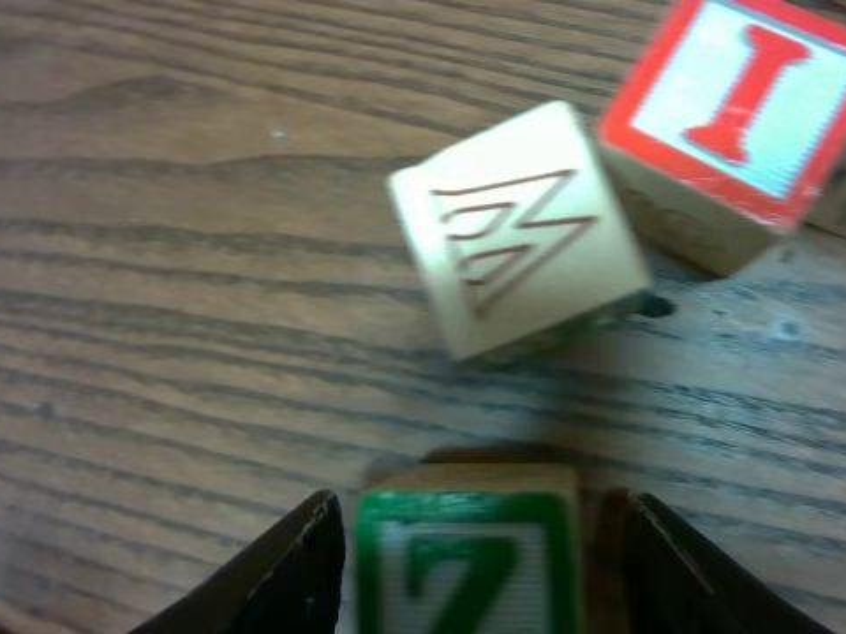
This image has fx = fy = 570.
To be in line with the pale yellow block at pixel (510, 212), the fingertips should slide 0.2 inches right.
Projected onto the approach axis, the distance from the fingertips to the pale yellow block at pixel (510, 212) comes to 0.3 inches.
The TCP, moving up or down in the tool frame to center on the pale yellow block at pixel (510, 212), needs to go 2.0 inches up.
